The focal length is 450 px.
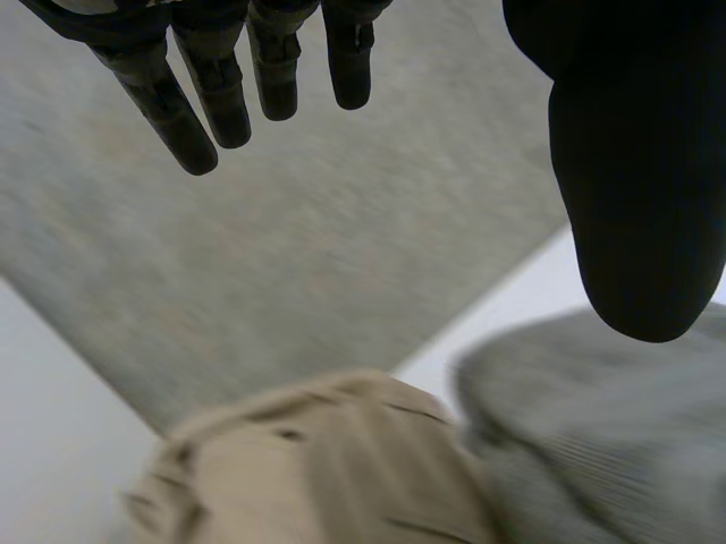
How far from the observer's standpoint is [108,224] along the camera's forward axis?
48.0cm

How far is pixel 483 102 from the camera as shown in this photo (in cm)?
59.1

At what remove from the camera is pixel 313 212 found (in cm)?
54.6

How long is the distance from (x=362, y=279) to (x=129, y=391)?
30.7cm

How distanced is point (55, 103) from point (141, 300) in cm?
22.0

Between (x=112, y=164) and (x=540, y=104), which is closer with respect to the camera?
(x=112, y=164)

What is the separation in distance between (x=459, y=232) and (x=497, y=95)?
19.0cm

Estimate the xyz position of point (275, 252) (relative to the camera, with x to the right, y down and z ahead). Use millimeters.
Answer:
(-108, -29, 540)

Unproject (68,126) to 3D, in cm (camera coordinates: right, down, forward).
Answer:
(-30.5, -15.5, 45.5)

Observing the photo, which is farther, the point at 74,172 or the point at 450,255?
the point at 450,255

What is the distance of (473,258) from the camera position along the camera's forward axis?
62.1 cm

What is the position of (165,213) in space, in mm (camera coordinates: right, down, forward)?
(-222, -70, 496)

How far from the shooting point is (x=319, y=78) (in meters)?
0.522

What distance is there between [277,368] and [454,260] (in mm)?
277

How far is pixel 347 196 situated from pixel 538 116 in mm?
298

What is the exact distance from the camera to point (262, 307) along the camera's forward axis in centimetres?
54.6

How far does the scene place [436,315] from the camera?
2.025 feet

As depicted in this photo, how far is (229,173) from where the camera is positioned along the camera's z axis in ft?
1.674

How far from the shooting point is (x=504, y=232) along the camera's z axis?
0.629 m

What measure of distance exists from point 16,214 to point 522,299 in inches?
21.39
